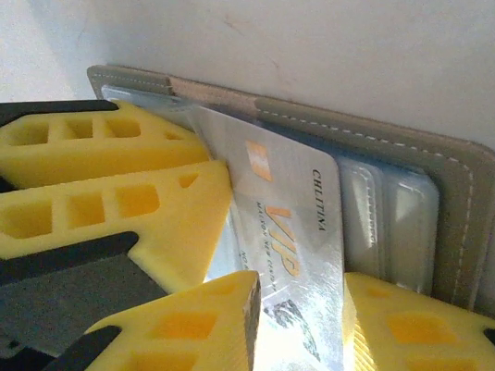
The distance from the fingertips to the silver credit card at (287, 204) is 0.022 m.
